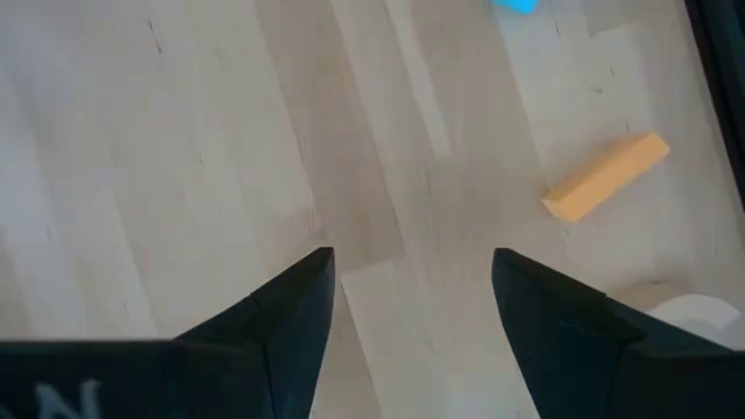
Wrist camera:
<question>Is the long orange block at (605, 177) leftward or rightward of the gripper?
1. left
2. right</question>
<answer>2. right</answer>
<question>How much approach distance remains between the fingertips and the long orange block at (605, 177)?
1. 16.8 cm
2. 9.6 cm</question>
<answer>2. 9.6 cm</answer>
